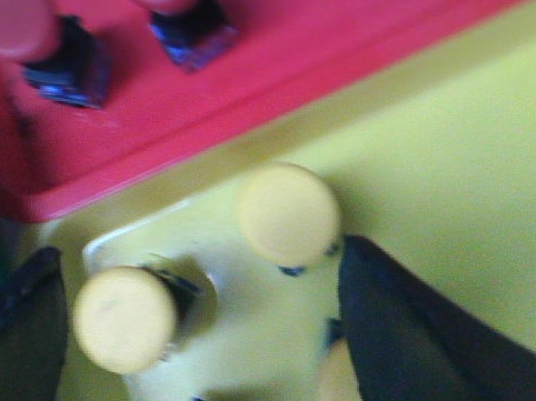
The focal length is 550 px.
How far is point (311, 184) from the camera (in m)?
0.207
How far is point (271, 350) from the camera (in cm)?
26.8
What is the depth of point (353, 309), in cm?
10.6
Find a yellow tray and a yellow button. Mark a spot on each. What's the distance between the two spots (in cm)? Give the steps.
Yellow tray: pixel (436, 150), depth ≈ 27.8 cm
Yellow button: pixel (125, 308), depth ≈ 20.7 cm
Gap in the image plane ≈ 15.9 cm
Depth gap = 27.8 − 20.7 = 7.1 cm
Total distance = √(gap in the image plane² + depth gap²) = √(15.9² + 7.1²) = 17.4 cm
